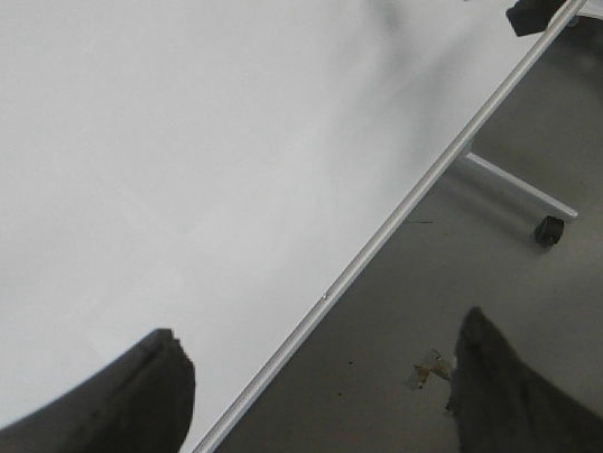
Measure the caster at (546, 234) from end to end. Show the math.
True size ≈ 7.2 cm
Opposite edges: (541, 246), (555, 218)
Apparent size = √((555 - 541)² + (246 - 218)²) = 31 px
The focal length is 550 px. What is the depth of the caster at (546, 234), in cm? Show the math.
Depth = focal length · true size / apparent size = 550 · 7.2 / 31 = 127.7 cm
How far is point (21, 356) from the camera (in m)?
0.342
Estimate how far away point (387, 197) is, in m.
0.530
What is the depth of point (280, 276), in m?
0.467
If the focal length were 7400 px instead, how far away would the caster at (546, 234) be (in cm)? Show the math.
Depth = focal length · true size / apparent size = 7400 · 7.2 / 31 = 1718.7 cm
